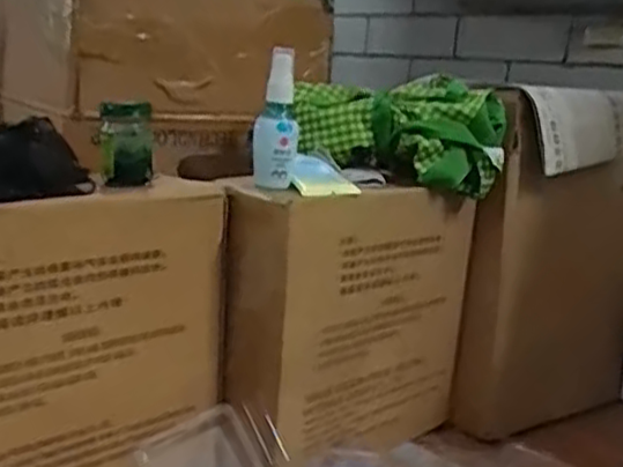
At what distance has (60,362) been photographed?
59.7 cm

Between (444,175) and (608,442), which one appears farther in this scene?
(608,442)

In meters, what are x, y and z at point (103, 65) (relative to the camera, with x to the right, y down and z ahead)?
(-0.217, -0.176, 0.823)

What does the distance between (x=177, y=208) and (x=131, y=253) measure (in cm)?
5.5

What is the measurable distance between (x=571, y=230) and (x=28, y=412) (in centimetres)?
62.4

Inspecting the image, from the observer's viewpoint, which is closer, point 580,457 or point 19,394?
point 19,394

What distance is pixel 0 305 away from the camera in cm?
54.9

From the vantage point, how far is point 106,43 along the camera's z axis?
811 millimetres

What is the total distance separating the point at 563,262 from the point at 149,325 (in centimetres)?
50.1

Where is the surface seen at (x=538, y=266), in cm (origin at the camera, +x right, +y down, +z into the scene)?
(25.4, 3.7, 88.6)

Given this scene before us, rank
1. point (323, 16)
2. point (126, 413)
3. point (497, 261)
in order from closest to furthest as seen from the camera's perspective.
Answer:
1. point (126, 413)
2. point (497, 261)
3. point (323, 16)

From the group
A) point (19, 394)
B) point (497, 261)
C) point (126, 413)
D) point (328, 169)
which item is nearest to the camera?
point (19, 394)

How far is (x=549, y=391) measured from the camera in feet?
3.082

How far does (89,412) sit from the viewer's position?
0.626 meters

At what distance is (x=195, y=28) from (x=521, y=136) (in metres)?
0.383

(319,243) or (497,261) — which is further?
(497,261)

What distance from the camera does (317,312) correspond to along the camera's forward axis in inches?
27.39

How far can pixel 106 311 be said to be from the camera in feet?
2.033

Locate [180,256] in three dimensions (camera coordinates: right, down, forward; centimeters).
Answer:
(-10.8, 1.9, 65.2)

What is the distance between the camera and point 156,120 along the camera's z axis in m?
0.852

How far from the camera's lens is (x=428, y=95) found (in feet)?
2.647

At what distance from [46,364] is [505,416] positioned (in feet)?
1.793

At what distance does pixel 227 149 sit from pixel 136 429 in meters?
0.388
